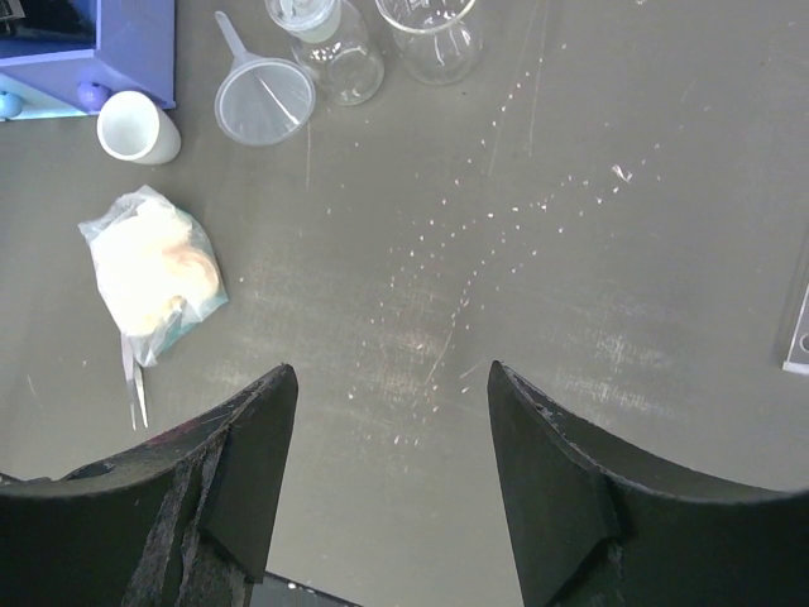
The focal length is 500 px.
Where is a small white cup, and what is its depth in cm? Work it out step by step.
Position in the image: (135, 132)
Endpoints: (115, 157), (159, 109)
Size in the image = sqrt((159 - 115)^2 + (157 - 109)^2) = 65 px
True size: about 4.4 cm
Distance from the camera = focal length * true size / size in the image = 500 * 4.4 / 65 = 33.8 cm
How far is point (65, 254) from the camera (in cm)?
37.3
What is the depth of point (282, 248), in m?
0.34
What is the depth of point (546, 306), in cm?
30.7
